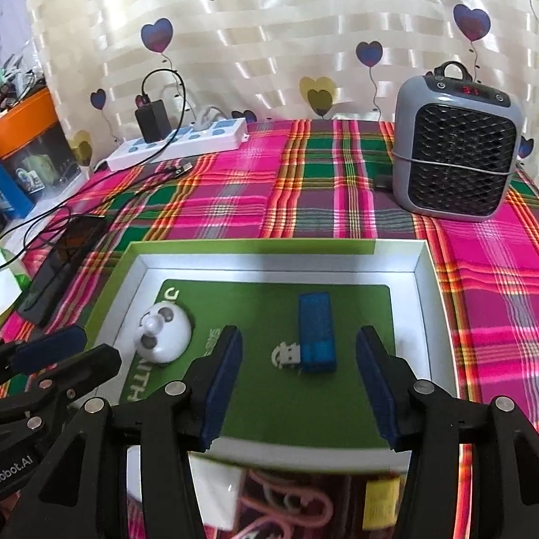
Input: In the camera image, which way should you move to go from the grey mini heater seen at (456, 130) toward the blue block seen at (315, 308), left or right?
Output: Left.
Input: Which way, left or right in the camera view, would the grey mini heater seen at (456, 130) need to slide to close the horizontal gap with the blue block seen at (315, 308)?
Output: Left.
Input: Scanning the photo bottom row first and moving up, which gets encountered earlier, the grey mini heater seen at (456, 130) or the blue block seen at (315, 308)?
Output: The blue block.
